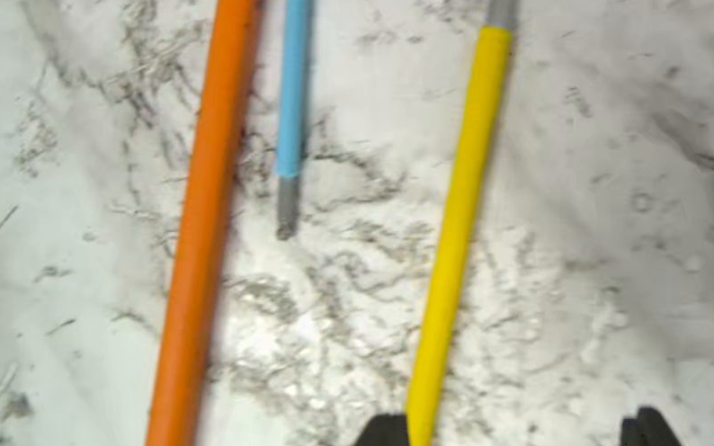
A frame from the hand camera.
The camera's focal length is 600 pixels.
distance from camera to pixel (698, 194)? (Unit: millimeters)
151 millimetres or so.
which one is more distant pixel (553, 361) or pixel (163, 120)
Probably pixel (163, 120).
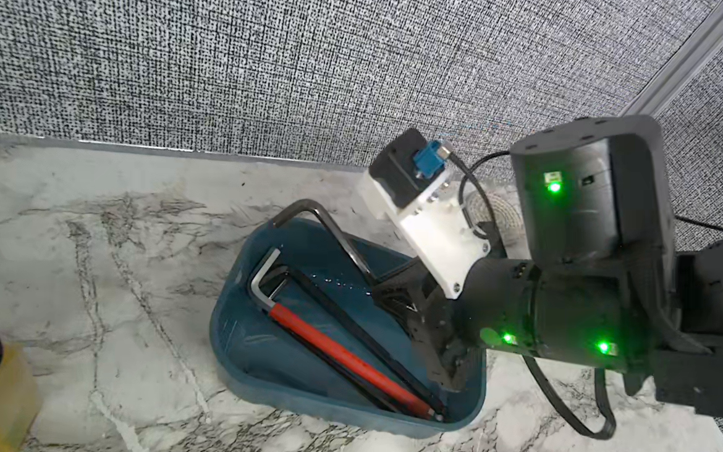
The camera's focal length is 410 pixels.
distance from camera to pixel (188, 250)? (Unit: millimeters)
440 millimetres or so.
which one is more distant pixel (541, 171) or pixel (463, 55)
Probably pixel (463, 55).
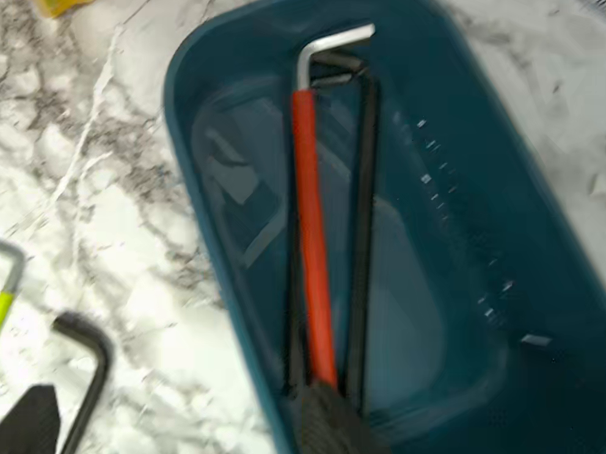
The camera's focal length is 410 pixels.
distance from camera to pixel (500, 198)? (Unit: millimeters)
261 millimetres or so.
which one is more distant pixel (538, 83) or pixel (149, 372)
Probably pixel (538, 83).
